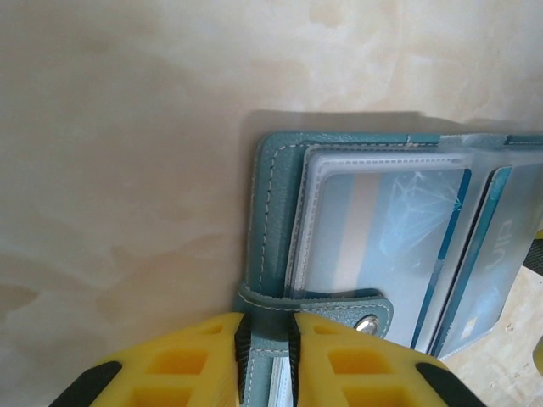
From where the picture was taken, the card holder at (276, 195) is about 81 mm away.
For a straight-on approach to the card holder at (276, 195), shift the end effector 2 mm to the right and 39 mm up.
